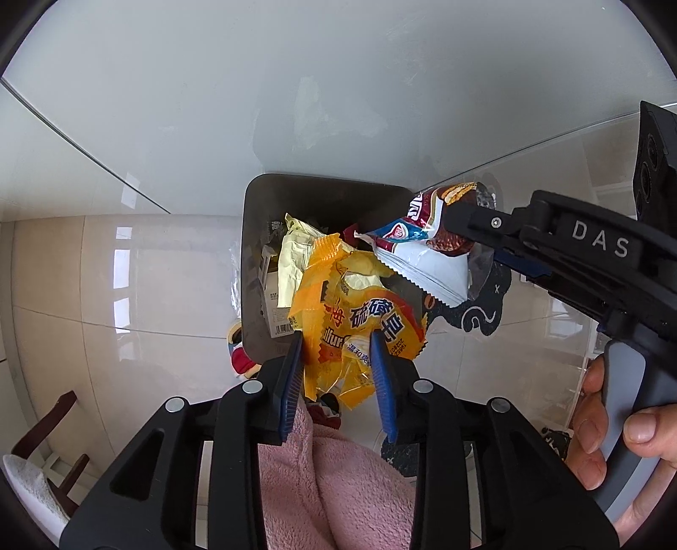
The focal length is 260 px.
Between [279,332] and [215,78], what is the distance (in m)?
0.27

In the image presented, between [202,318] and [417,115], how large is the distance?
58.4cm

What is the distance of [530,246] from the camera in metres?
0.08

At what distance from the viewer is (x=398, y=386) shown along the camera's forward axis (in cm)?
7.9

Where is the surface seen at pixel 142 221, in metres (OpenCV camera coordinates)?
(-0.474, -0.122, 0.489)

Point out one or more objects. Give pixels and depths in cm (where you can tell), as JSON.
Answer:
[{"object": "orange wrapper", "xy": [360, 321]}, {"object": "dark trash bin", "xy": [271, 199], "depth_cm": 27.0}]

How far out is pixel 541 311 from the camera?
0.95 m

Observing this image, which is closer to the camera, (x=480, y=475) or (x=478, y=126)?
(x=480, y=475)

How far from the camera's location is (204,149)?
195 mm

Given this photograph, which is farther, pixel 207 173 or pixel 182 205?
pixel 182 205

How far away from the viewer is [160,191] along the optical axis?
0.30 metres

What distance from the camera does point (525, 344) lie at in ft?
3.00

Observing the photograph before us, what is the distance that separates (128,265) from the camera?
482 millimetres

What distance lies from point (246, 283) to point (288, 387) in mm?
181

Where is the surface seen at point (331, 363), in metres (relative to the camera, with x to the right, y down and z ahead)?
(-0.003, 0.042, 0.116)

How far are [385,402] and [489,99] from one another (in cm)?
16.3

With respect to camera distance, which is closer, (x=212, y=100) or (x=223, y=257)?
(x=212, y=100)

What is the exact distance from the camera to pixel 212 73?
99 millimetres
